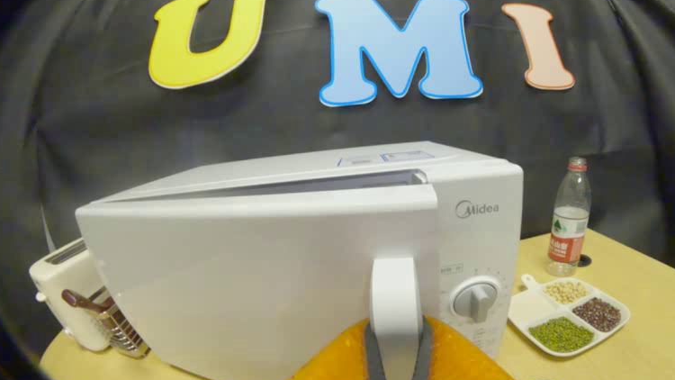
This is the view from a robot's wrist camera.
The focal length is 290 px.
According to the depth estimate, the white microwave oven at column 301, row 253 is 15.2 cm from the camera.
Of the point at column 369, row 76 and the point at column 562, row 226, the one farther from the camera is the point at column 369, row 76.
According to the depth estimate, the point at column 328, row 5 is 53.3 cm from the camera.
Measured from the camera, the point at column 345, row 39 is 54.4 cm away.
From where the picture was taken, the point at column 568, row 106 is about 53.7 cm away.
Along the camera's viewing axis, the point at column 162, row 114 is 55.4 cm out.
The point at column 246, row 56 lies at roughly 53.7 cm from the camera.
